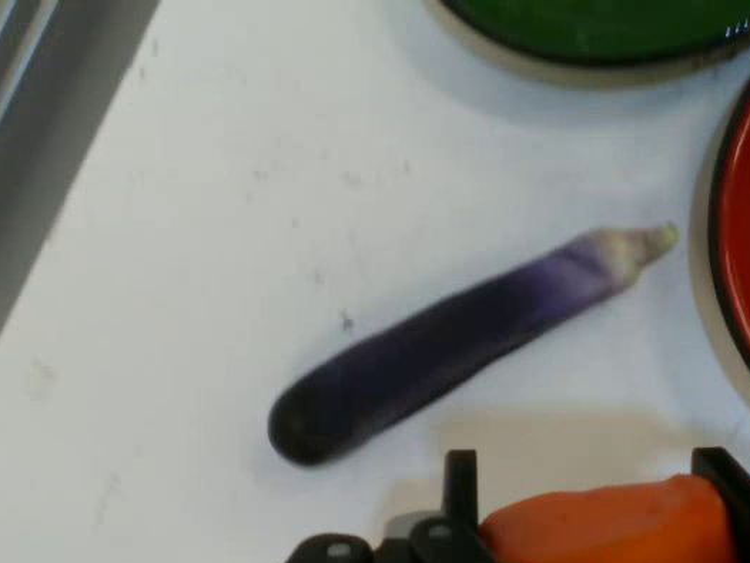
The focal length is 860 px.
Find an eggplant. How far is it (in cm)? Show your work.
Position in the image: (444, 349)
Endpoints: (273, 444), (639, 228)
Apparent span = √((639 − 273)² + (444 − 228)²) = 425 px
Actual span ≈ 19.1 cm
Distance = focal length × actual span / apparent span = 860 × 19.1 / 425 = 38.6 cm
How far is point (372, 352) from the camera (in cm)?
38.2
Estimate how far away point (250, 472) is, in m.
0.43
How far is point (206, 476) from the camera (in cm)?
44.2
